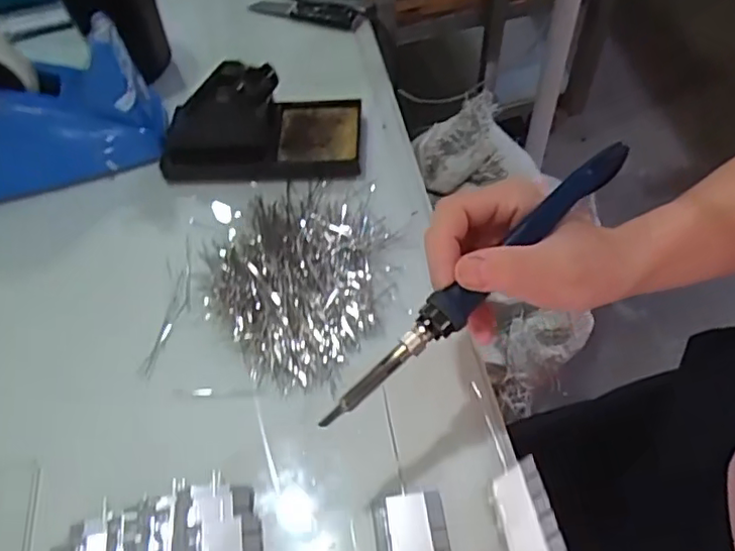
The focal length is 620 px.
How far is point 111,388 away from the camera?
0.40 metres

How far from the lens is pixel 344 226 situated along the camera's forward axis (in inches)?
18.37

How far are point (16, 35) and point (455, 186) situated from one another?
24.84 inches

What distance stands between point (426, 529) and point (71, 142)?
38.9 centimetres

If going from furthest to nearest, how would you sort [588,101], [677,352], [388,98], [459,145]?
[588,101]
[459,145]
[677,352]
[388,98]

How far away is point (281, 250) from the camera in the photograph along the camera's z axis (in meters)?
0.44

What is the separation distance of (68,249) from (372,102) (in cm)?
28.0

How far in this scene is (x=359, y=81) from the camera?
578 millimetres

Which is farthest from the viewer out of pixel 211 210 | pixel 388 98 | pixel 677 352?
pixel 677 352

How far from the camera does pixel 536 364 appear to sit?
2.739 ft

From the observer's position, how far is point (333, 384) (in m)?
0.40

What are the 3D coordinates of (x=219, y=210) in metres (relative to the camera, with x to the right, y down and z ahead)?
(-0.114, -0.050, 0.479)

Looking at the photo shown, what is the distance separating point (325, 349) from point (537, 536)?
0.17 m

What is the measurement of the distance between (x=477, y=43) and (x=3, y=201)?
115.6 centimetres

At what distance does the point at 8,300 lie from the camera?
0.43m

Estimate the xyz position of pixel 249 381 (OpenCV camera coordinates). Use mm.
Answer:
(-75, 68, 399)

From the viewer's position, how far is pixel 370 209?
47.5cm

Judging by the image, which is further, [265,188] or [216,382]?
[265,188]

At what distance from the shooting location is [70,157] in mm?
496

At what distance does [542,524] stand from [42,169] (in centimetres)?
44.2

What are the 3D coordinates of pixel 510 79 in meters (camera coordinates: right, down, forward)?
(0.320, -0.440, 1.397)

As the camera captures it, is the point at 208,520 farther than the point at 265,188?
No

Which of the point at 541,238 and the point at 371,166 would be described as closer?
the point at 541,238
